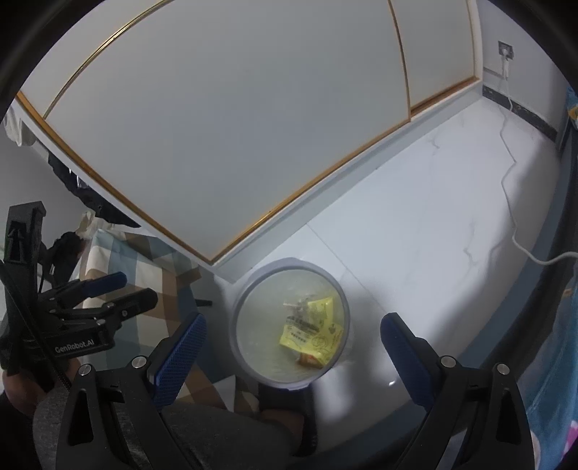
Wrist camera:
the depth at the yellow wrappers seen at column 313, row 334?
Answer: 44.0 centimetres.
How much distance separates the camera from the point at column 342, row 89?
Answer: 40.8 centimetres.
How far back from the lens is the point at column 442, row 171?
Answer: 57.0 centimetres.
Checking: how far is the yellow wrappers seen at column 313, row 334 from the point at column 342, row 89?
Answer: 55.4 centimetres.
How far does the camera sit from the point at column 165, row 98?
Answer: 26.2 centimetres.
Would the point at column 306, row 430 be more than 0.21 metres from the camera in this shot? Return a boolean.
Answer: True
